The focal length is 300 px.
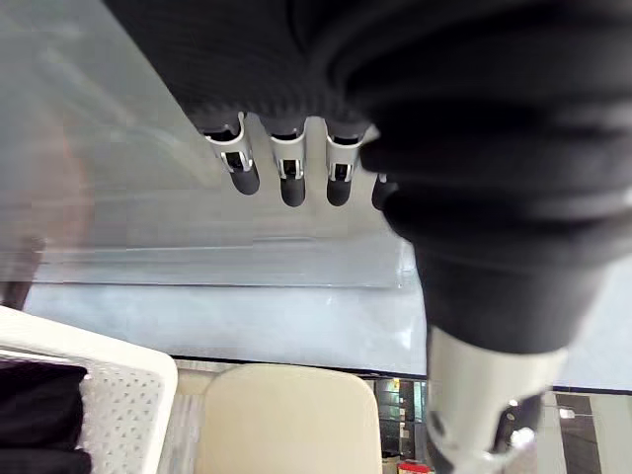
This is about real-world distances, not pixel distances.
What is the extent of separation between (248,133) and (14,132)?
0.359ft

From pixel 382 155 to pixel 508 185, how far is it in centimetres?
2.5

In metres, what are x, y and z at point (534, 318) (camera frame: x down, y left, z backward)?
(0.014, -0.041, -0.058)

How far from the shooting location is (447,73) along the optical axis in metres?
0.05

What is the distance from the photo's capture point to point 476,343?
0.07m

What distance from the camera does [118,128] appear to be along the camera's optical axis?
13.1cm

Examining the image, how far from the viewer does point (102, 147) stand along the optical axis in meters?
0.14

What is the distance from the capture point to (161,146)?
0.14 metres

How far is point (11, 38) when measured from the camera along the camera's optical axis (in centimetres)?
9.2

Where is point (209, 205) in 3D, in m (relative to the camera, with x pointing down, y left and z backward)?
(-0.027, 0.075, -0.195)

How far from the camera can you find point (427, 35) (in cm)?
4.5

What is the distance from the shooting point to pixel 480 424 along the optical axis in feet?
0.29

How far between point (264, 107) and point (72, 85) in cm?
8.7

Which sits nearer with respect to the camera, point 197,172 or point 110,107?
point 110,107

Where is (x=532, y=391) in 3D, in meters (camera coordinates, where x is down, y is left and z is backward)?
(0.035, -0.051, -0.072)

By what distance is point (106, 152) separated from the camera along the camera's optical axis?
146 millimetres

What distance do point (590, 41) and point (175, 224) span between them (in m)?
0.24

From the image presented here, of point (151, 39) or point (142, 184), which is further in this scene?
point (142, 184)

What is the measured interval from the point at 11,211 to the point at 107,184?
0.363ft

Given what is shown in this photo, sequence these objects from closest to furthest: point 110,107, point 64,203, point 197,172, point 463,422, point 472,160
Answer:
point 472,160 → point 463,422 → point 110,107 → point 197,172 → point 64,203

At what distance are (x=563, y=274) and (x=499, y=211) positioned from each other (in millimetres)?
16

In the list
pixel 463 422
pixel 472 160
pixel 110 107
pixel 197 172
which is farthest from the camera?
pixel 197 172

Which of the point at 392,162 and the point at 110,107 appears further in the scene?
the point at 110,107
